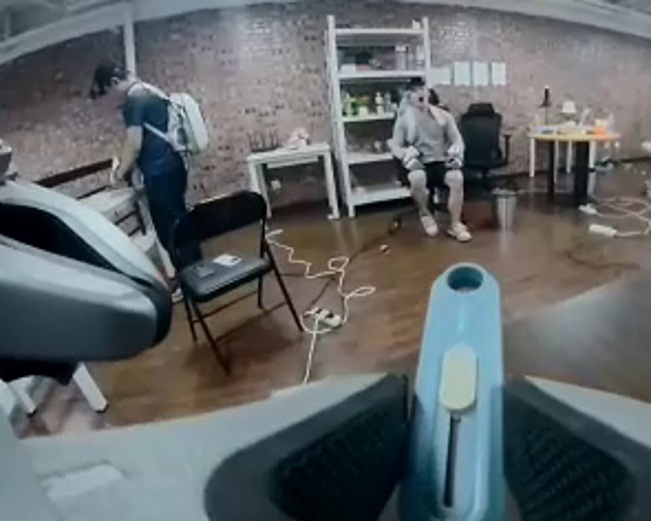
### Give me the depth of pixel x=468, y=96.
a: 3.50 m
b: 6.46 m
a

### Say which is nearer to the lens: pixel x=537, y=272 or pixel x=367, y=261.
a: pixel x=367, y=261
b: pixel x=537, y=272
b

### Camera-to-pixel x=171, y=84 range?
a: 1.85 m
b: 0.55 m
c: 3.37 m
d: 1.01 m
c

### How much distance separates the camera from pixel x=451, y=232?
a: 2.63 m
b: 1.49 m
a

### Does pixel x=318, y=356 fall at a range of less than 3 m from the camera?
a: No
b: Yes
b

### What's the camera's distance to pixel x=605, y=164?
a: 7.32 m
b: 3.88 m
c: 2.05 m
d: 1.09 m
b

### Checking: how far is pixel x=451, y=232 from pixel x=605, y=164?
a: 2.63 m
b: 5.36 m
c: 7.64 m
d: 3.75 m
d

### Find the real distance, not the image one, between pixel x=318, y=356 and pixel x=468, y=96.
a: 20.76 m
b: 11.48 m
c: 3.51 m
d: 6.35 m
c

